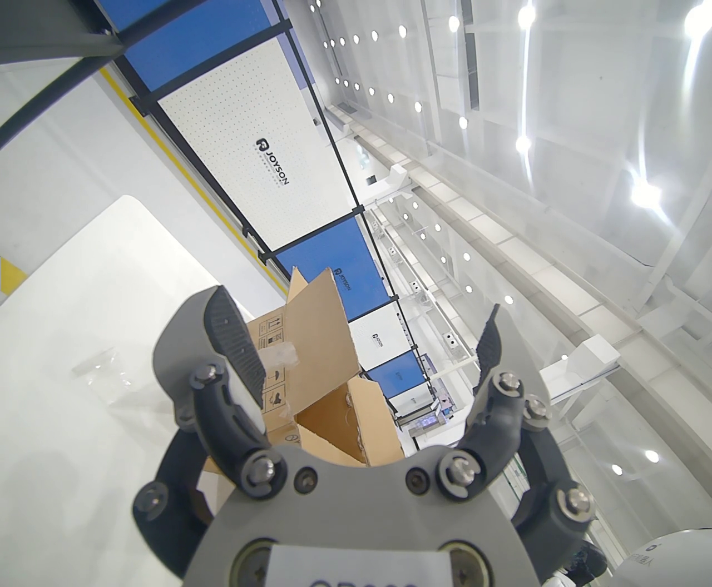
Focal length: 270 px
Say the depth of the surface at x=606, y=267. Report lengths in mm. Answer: approx. 4530 millimetres
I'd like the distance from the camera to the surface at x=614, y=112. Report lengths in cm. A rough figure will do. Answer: approx. 331 centimetres
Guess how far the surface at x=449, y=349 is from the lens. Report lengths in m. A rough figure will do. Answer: approx. 6.92 metres
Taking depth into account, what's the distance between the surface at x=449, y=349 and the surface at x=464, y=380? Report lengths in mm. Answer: approx. 835 millimetres
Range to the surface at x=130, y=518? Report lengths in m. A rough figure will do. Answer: approx. 0.25 metres
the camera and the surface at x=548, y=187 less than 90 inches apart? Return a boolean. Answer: false
